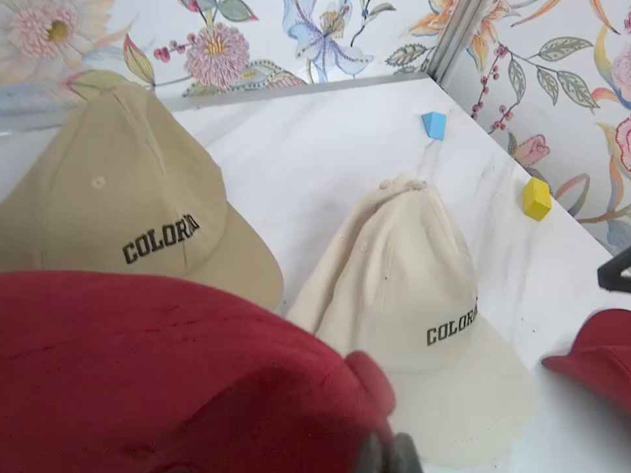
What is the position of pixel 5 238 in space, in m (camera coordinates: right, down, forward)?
(-0.216, 0.000, 0.358)

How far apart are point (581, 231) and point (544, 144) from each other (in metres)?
0.184

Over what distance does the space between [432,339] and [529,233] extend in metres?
0.336

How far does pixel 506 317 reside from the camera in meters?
0.499

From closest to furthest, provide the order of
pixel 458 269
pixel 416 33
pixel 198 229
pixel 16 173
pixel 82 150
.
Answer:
pixel 82 150 < pixel 458 269 < pixel 198 229 < pixel 16 173 < pixel 416 33

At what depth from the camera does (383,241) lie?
37.7 cm

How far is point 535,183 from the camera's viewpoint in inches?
25.39

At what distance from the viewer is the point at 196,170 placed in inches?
17.21

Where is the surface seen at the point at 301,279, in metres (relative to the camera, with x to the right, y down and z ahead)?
(-0.010, 0.039, 0.455)

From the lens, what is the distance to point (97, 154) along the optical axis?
1.144 feet

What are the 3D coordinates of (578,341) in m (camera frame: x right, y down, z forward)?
(0.323, 0.121, 0.500)

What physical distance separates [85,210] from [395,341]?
9.78 inches

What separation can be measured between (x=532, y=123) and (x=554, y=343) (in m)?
0.430

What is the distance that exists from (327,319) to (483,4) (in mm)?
681

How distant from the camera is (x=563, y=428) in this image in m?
0.429

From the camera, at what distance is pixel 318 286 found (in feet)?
1.318

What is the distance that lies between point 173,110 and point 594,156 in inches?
25.94

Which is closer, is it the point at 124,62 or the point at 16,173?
the point at 16,173

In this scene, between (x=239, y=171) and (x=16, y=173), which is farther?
(x=239, y=171)

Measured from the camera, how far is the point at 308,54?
2.260 ft

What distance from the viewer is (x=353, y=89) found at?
2.325 ft

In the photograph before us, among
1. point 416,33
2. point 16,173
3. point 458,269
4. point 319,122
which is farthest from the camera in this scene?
point 416,33

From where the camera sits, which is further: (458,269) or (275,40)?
(275,40)
